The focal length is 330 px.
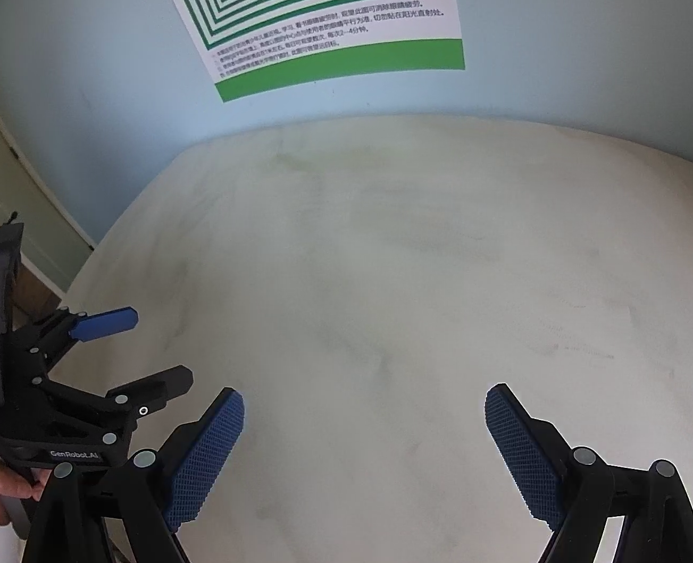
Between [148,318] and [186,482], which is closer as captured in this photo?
[186,482]

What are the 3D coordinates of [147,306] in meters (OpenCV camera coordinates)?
(-0.247, 0.027, 0.351)

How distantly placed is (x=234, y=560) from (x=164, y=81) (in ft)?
2.93

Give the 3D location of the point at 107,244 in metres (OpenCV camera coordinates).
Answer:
(-0.488, -0.085, 0.533)

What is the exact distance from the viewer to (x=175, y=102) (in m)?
0.64

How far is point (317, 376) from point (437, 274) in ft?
0.42

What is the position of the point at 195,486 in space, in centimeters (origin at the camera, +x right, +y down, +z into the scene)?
(-4.1, 5.3, 6.8)

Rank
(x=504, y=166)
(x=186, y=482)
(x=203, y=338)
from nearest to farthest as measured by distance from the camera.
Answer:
(x=186, y=482)
(x=203, y=338)
(x=504, y=166)

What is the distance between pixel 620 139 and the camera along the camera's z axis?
334 mm

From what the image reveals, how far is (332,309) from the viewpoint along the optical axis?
27.0 centimetres

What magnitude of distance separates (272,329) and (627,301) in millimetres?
307

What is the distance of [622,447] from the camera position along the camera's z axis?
0.14 metres

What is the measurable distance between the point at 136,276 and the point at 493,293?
454 millimetres

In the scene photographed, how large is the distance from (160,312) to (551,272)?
1.313ft

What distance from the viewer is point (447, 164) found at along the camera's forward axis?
35.8cm

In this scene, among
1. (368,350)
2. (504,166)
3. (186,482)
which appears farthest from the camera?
(504,166)

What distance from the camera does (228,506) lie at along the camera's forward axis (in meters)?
0.19

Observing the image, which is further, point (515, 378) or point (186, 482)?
point (515, 378)

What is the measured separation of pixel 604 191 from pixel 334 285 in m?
0.32

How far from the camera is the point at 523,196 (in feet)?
0.98

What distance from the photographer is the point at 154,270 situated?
1.295ft

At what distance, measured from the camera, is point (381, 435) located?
0.657 feet

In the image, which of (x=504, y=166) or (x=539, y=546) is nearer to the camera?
(x=539, y=546)
